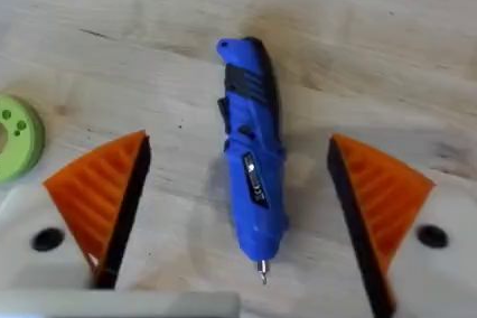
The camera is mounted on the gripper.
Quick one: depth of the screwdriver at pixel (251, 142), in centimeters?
Around 36.2 cm
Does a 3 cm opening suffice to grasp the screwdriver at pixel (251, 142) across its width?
No
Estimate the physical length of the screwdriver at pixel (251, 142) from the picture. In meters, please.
Around 0.201 m
